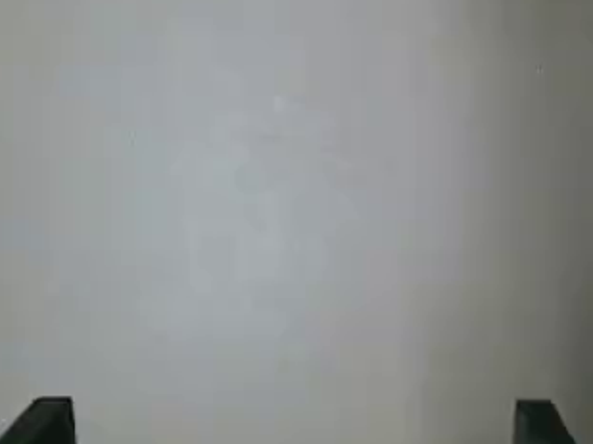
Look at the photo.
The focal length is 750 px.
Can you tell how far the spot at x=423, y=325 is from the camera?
Roughly 0.617 meters.
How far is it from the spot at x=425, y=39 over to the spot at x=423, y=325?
Roughly 0.233 meters.
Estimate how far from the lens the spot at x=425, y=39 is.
Roughly 0.548 meters.
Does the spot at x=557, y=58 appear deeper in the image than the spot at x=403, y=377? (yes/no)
No.
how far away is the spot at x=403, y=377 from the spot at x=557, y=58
Roughly 0.288 meters.
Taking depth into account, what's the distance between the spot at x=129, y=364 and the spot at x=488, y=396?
Roughly 0.306 meters.
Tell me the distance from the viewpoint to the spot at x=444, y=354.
Roughly 0.622 meters.
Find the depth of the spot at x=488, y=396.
Roughly 0.630 meters.
